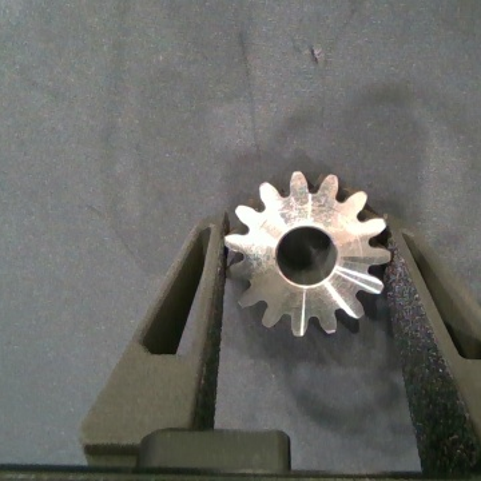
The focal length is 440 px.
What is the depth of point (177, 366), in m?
0.073
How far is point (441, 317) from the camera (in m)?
0.096
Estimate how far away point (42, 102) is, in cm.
13.2
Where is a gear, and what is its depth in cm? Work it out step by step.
Position in the image: (310, 255)
Endpoints: (297, 172), (317, 318)
Size in pixels = sqrt((317 - 297)^2 + (318 - 172)^2) = 147 px
Physical size: about 3.8 cm
Distance from the camera = focal length * physical size / size in pixels = 440 * 3.8 / 147 = 11.4 cm
